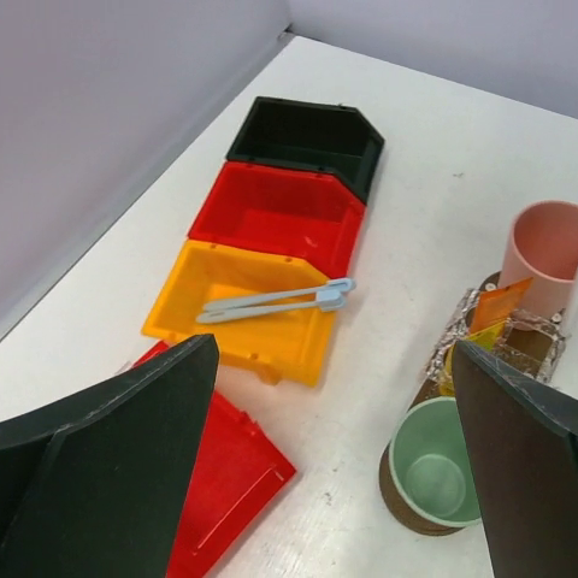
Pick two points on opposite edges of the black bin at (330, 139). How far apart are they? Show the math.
Actual size ≈ 18.2 cm
Edges: (246, 119), (378, 161)
Size in pixels = √((378 − 246)² + (161 − 119)²) = 139 px
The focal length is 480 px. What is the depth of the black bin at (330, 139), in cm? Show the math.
Distance from the camera = focal length × actual size ÷ size in pixels = 480 × 18.2 ÷ 139 = 62.8 cm
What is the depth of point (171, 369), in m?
0.115
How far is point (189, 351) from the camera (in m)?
0.128
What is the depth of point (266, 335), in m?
0.546
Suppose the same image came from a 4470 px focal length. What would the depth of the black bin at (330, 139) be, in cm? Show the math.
Distance from the camera = focal length × actual size ÷ size in pixels = 4470 × 18.2 ÷ 139 = 585.3 cm
